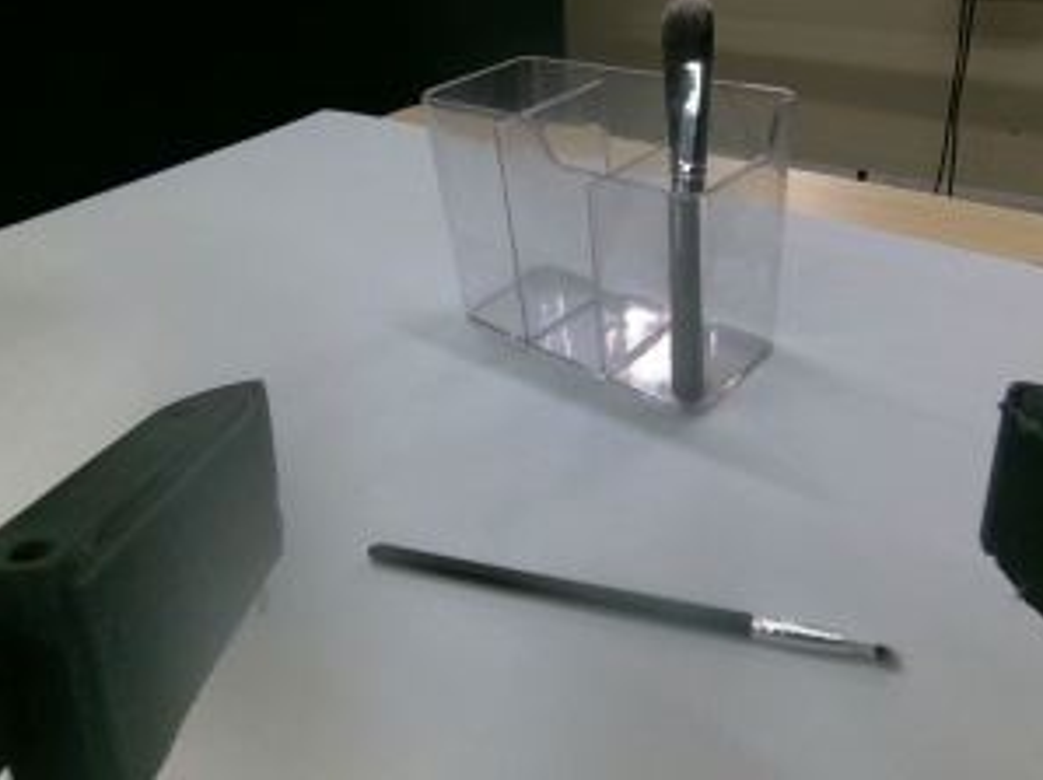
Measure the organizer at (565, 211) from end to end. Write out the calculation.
Physical size ≈ 13.1 cm
Opposite edges: (446, 216), (777, 252)
Size in the image = √((777 − 446)² + (252 − 216)²) = 333 px
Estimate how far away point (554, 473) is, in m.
0.256
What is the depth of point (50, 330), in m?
0.374
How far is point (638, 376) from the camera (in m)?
0.280
